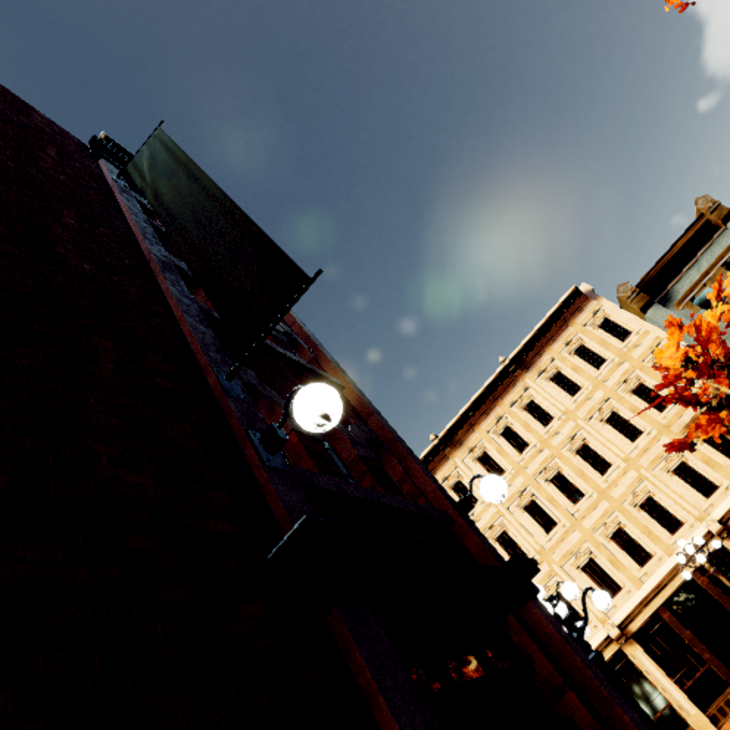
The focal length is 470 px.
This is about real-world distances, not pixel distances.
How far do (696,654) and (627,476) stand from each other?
5.81 metres

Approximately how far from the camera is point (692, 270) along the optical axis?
18916 millimetres

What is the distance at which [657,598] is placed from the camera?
16.2 metres

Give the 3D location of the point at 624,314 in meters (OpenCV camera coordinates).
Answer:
(11.60, -2.30, 20.32)

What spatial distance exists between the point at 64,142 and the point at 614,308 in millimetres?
20899

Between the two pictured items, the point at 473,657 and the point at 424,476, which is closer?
the point at 473,657

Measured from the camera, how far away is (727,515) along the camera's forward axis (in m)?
15.7

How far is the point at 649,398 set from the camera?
18.6 meters

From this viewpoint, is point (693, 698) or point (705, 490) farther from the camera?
point (705, 490)

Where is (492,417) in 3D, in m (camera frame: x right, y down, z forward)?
(6.05, 2.41, 22.10)

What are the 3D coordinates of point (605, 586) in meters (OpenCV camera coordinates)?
(8.90, 8.11, 17.33)

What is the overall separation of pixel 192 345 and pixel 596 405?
63.4 feet

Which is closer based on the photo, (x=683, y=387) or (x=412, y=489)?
(x=412, y=489)

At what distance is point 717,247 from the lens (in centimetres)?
1865

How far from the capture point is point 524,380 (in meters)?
21.8

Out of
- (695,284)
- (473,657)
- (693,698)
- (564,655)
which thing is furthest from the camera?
(695,284)

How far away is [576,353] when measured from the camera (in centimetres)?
2098

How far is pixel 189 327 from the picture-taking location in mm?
3974

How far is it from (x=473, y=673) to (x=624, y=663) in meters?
17.2

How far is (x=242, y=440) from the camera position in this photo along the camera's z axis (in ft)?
10.1

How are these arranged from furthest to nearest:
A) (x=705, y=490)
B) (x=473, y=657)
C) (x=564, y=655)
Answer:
(x=705, y=490), (x=564, y=655), (x=473, y=657)

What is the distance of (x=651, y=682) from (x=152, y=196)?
20.0 meters

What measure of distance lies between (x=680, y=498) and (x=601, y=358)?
6297 millimetres
